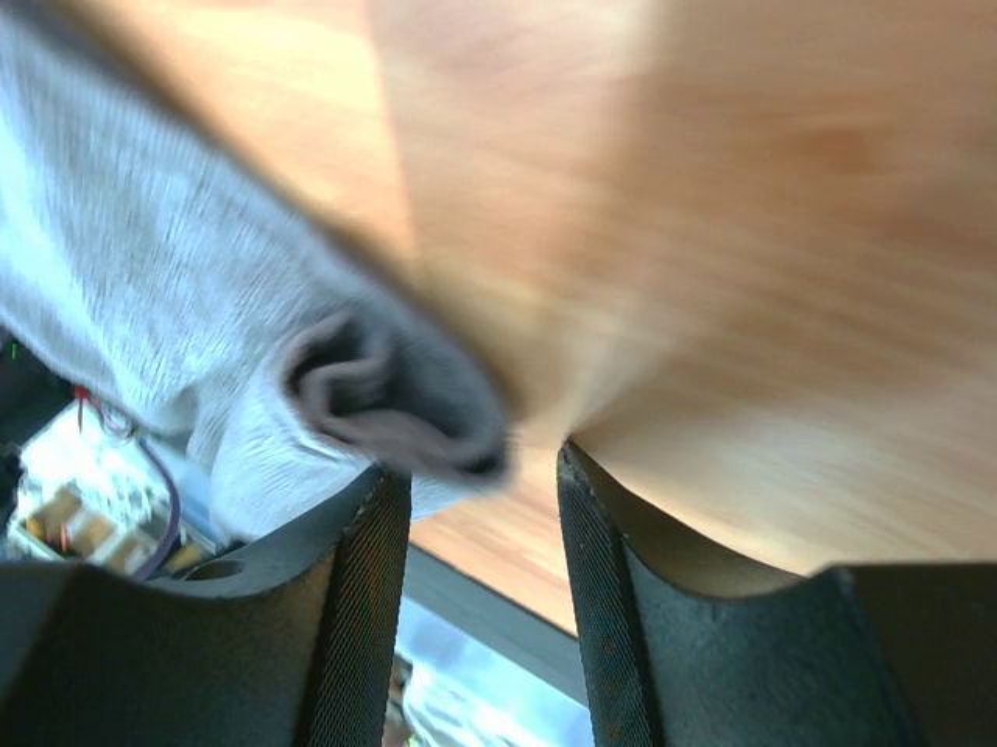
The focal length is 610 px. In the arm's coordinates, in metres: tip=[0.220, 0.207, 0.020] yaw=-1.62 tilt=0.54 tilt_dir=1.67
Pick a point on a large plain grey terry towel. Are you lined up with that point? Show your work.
Large plain grey terry towel: pixel (161, 279)
Where the gripper would land: (487, 453)
Error right in the image: about -0.099 m
Error up in the image: about 0.016 m
Image right, in the arm's axes = (cos(yaw), sin(yaw)) = (cos(-1.62), sin(-1.62)) = (-0.049, -0.999)
Image up, in the arm's axes = (-sin(yaw), cos(yaw)) = (0.999, -0.049)
Move = error right * image right + error up * image up = -0.099 * (-0.049, -0.999) + 0.016 * (0.999, -0.049) = (0.021, 0.098) m
Goal = tip + move = (0.220, 0.207) + (0.021, 0.098) = (0.241, 0.305) m
Distance to move = sqrt(0.021^2 + 0.098^2) = 0.100 m
Lined up (within 0.02 m)? 0.100 >= 0.02, so no
